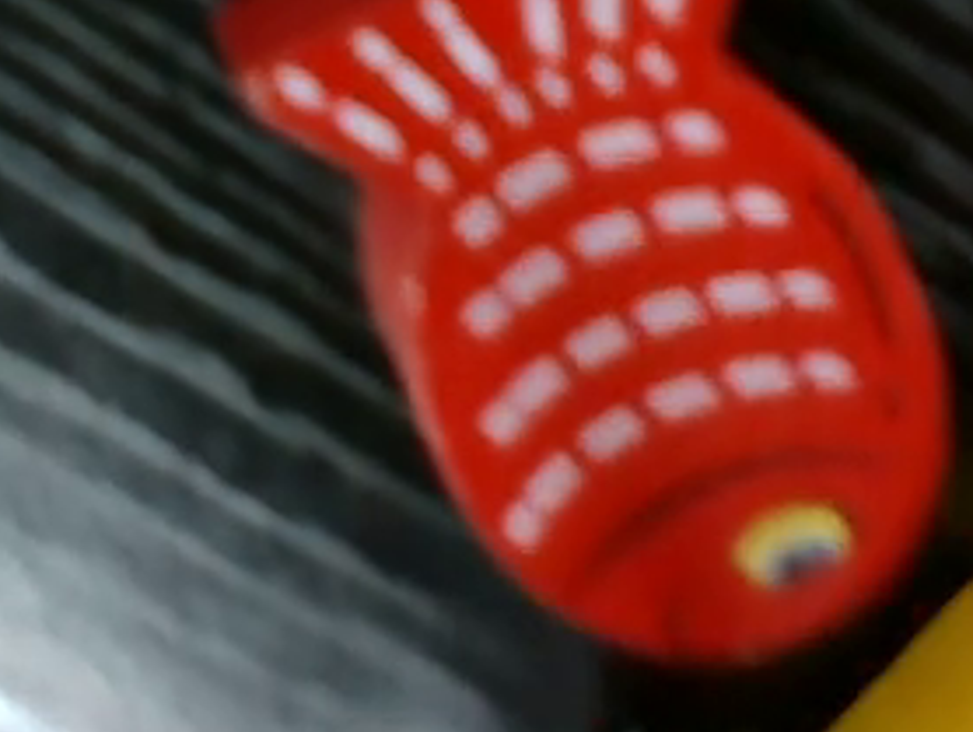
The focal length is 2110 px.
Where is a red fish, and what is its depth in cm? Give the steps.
Pixel: (649, 306)
Opposite edges: (403, 377), (835, 153)
Apparent size = √((835 − 403)² + (377 − 153)²) = 487 px
Actual size ≈ 2.1 cm
Distance = focal length × actual size / apparent size = 2110 × 2.1 / 487 = 9.1 cm
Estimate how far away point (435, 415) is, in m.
0.095
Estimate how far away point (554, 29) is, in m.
0.089
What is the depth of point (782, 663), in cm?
11.4
